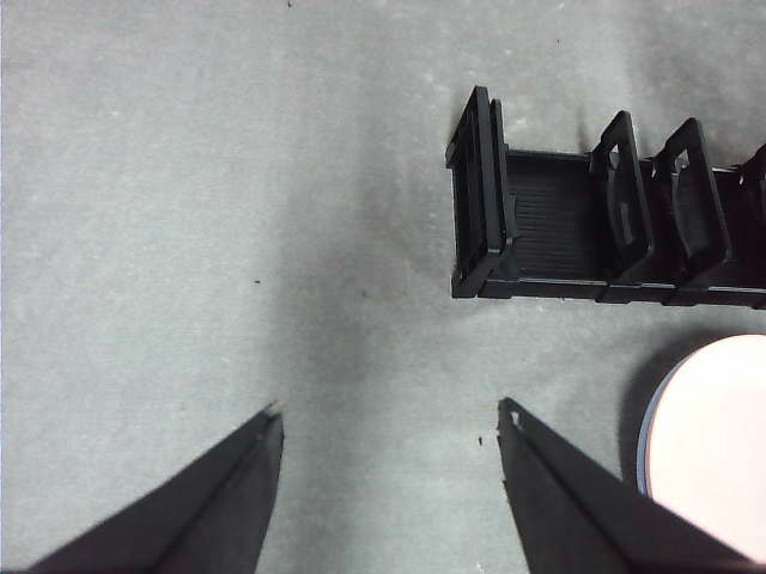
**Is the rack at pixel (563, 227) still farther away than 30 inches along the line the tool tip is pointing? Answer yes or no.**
No

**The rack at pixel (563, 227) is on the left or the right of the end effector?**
Right

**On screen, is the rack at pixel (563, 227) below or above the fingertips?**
Above

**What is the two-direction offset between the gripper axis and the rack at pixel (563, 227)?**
Right 5.1 inches and down 1.3 inches

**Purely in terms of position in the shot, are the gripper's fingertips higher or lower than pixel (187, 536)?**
Higher

